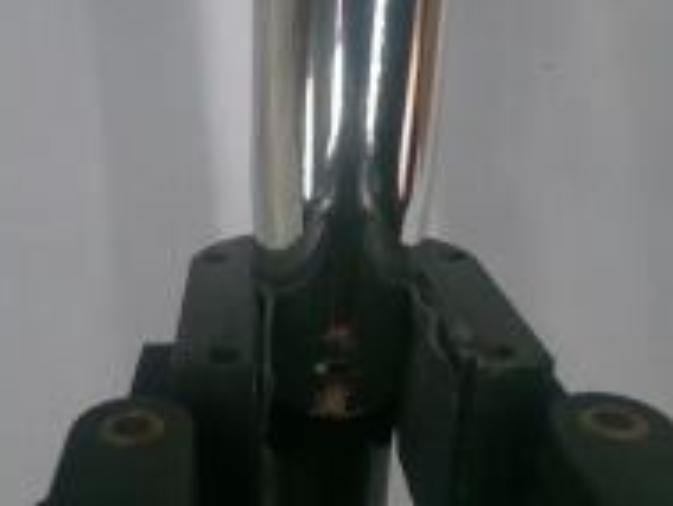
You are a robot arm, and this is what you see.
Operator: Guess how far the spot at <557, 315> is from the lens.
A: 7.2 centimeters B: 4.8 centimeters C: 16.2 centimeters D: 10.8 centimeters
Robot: C
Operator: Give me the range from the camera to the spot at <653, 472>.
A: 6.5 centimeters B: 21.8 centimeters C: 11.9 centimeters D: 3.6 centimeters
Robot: A
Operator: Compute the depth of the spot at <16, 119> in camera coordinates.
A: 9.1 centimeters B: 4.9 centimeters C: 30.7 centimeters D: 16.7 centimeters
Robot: D
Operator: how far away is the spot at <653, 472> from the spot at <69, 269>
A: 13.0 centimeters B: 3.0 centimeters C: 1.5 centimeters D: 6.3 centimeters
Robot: A
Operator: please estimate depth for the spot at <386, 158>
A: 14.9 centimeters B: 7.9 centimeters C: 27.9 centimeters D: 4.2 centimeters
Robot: B
